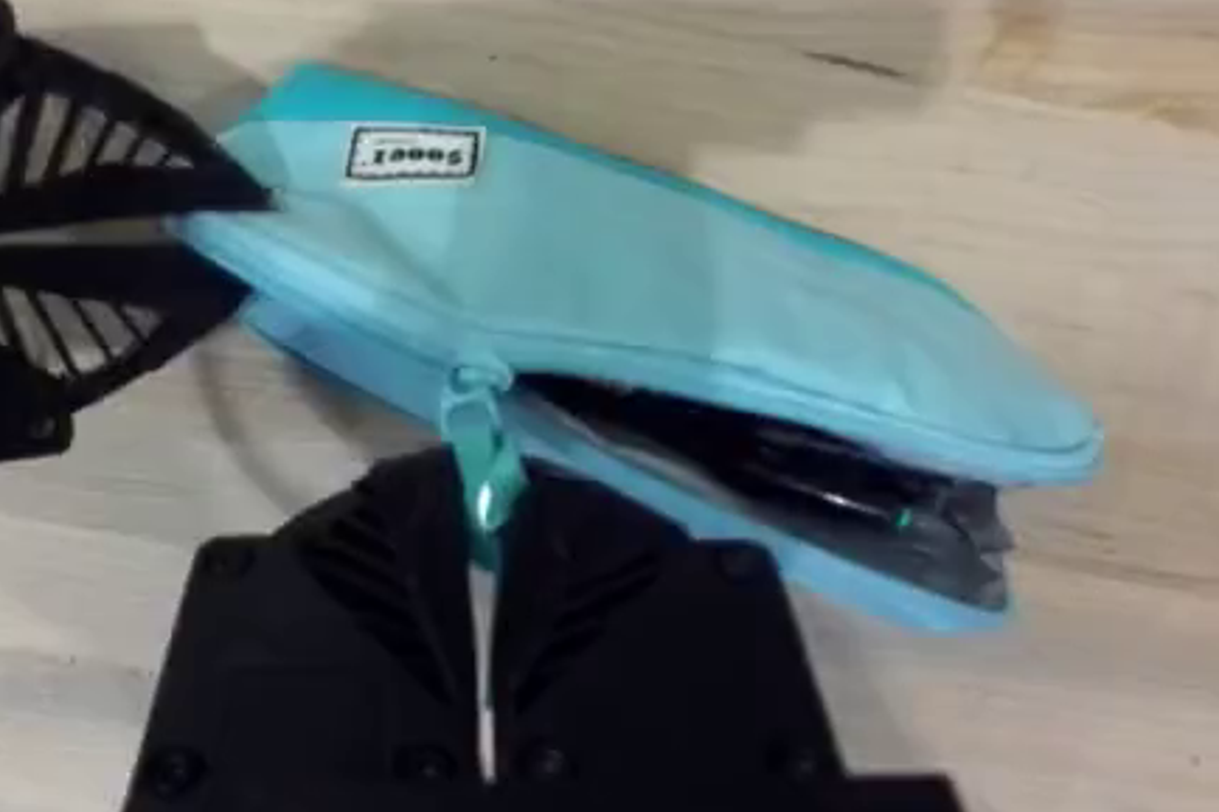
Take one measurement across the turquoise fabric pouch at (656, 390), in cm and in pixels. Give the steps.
Real size ≈ 21.3 cm
Opposite edges: (178, 222), (994, 510)
Size in the image = √((994 − 178)² + (510 − 222)²) = 865 px
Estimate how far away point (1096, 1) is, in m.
0.287
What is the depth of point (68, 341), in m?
0.213
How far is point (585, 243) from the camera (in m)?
0.233
